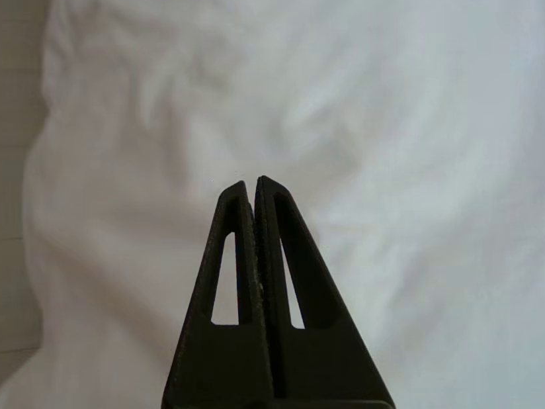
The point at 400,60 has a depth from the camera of 28.0 cm.
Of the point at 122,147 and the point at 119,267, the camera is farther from the point at 122,147.
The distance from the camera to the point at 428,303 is 21.2 cm.
